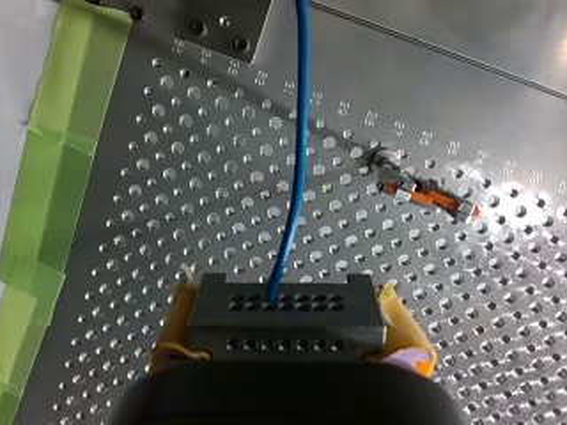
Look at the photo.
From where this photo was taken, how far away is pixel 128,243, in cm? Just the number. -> 39.3
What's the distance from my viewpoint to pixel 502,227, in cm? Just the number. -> 37.7
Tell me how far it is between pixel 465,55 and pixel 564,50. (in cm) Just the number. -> 6.3
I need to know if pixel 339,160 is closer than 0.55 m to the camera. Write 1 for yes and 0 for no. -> 1
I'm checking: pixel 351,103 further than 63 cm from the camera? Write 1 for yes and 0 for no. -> 0
